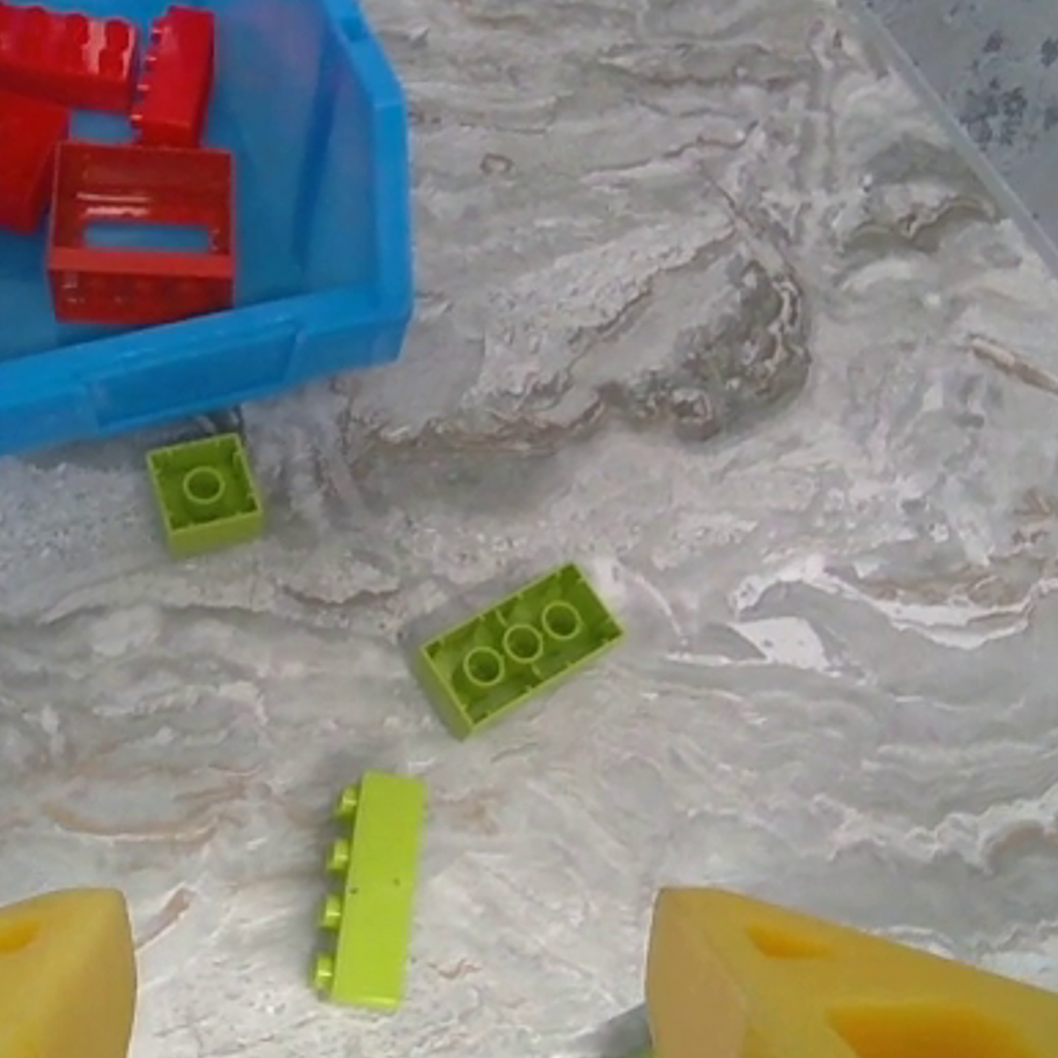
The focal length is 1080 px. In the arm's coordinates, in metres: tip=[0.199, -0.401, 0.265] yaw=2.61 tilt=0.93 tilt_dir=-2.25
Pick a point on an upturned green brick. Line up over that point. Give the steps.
Upturned green brick: pixel (519, 645)
Where the gripper would land: (229, 1046)
Gap right in the picture ≈ 0.088 m
Gap up in the picture ≈ 0.123 m
Picture right, in the arm's axes = (cos(yaw), sin(yaw)) = (cos(2.61), sin(2.61)) = (-0.862, 0.507)
Picture up, in the arm's axes = (-sin(yaw), cos(yaw)) = (-0.507, -0.862)
Move = gap right × picture right + gap up × picture up = 0.088 × (-0.862, 0.507) + 0.123 × (-0.507, -0.862) = (-0.138, -0.061) m
Target = tip + move = (0.199, -0.401) + (-0.138, -0.061) = (0.061, -0.462) m
Length of the move = √((-0.138)² + (-0.061)²) = 0.151 m
Lined up to begin with (within 0.02 m)? 0.151 ≥ 0.02, so no
